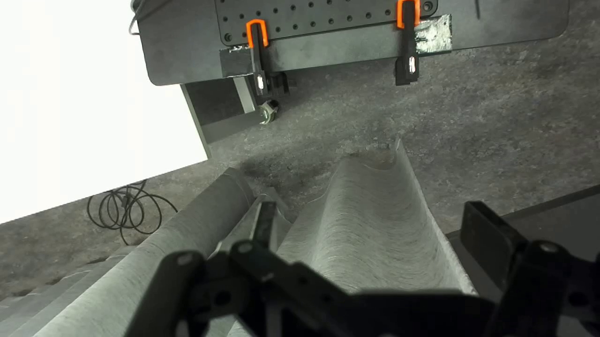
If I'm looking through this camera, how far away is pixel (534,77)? 1.31 m
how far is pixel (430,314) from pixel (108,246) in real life 2.49 m
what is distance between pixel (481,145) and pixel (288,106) 0.84 m
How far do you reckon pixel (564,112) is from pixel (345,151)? 0.86 m
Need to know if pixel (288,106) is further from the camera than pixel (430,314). yes
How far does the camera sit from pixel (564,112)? 1.33 m
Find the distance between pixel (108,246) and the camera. 2.19 m
